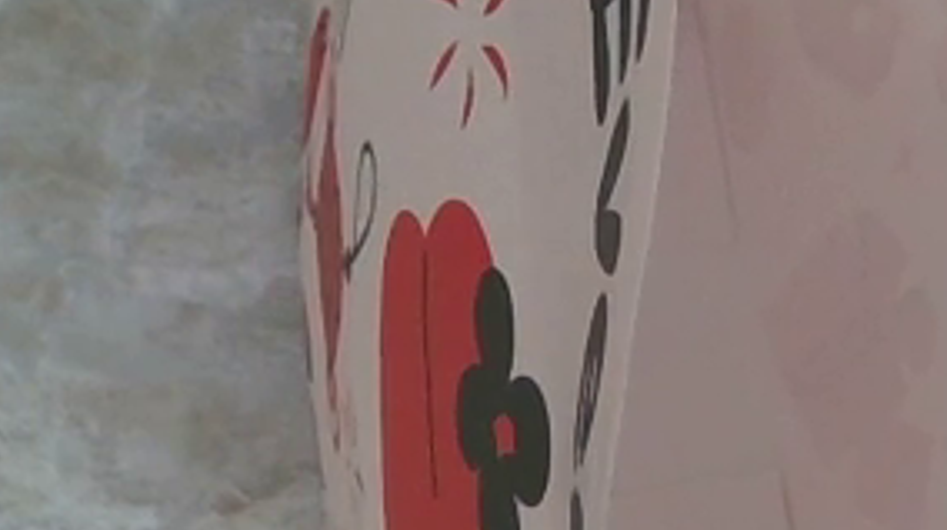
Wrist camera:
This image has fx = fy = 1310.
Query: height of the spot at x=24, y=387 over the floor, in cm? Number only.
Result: 0.0
